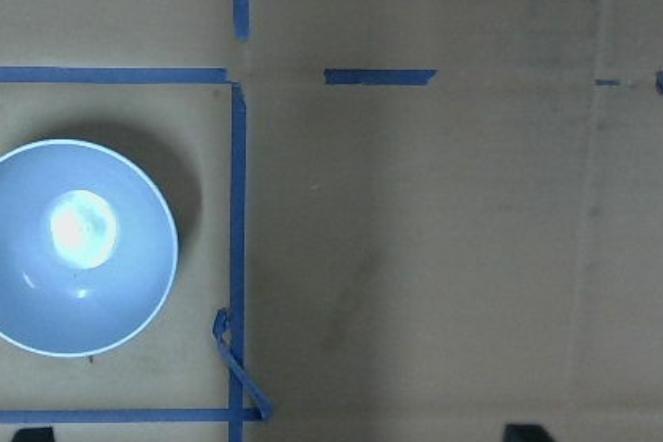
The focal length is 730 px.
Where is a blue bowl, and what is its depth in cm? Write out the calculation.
Position in the image: (65, 247)
Edges: (65, 140), (65, 355)
Apparent size = 355 - 140 = 215 px
Actual size: about 13.5 cm
Distance = focal length * actual size / apparent size = 730 * 13.5 / 215 = 45.8 cm
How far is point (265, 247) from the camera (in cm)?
49.7
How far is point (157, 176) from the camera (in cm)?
48.8
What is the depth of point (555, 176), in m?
0.492
